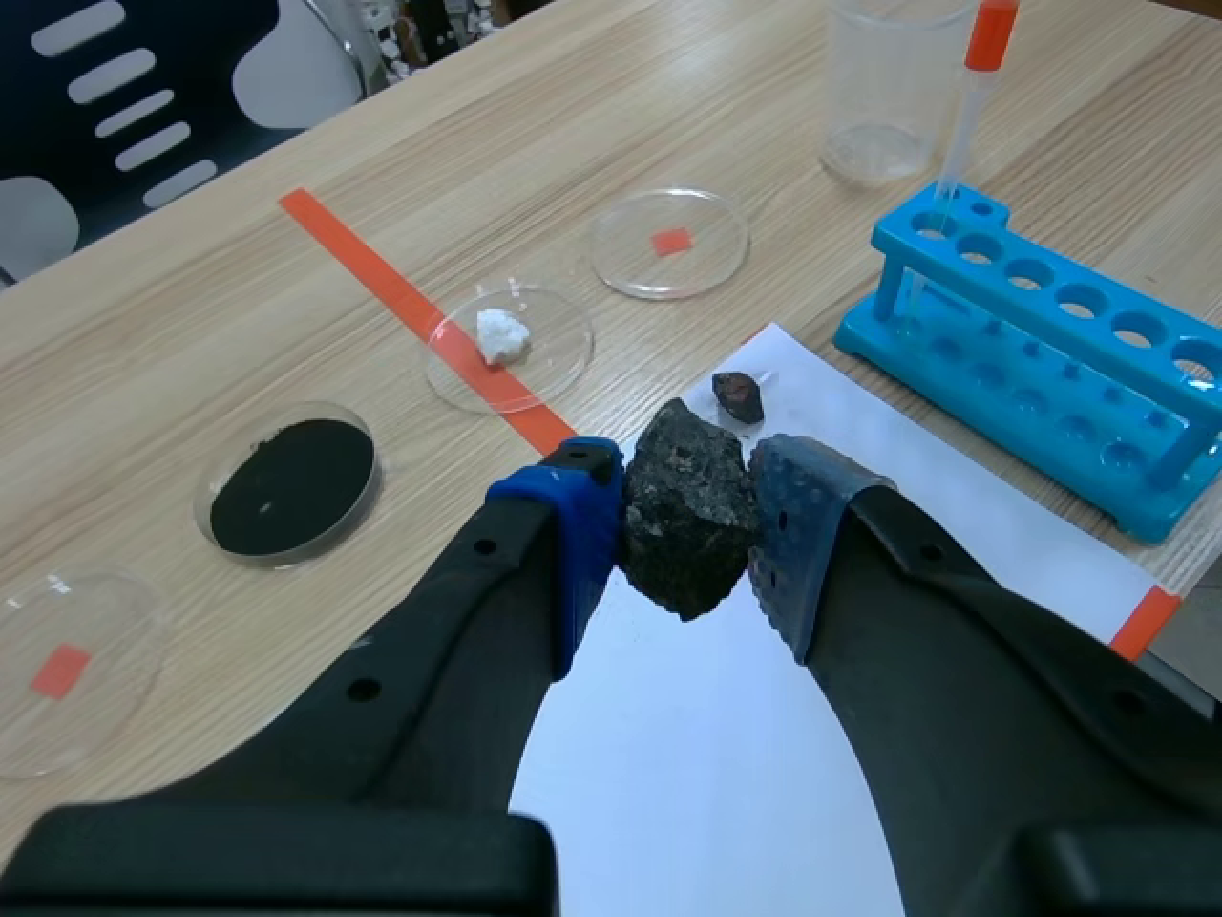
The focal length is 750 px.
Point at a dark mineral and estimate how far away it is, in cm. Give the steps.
Pixel: (673, 493)
Edge pixels: (637, 589), (734, 438)
Size in the image = √((734 - 637)² + (589 - 438)²) = 179 px
Actual size ≈ 3.0 cm
Depth = focal length × actual size / size in the image = 750 × 3.0 / 179 = 12.6 cm
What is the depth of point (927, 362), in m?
0.341
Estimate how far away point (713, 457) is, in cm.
11.9
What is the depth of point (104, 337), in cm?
44.5
